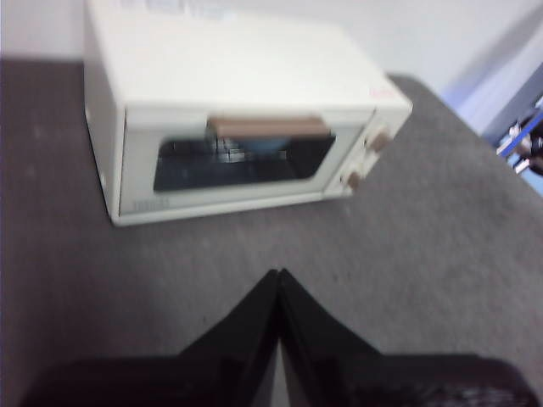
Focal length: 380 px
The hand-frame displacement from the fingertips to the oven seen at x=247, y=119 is 3 cm to the left, 2 cm up and 29 cm forward.
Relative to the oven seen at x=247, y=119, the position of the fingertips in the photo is lower.
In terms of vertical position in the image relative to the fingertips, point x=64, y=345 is further down.
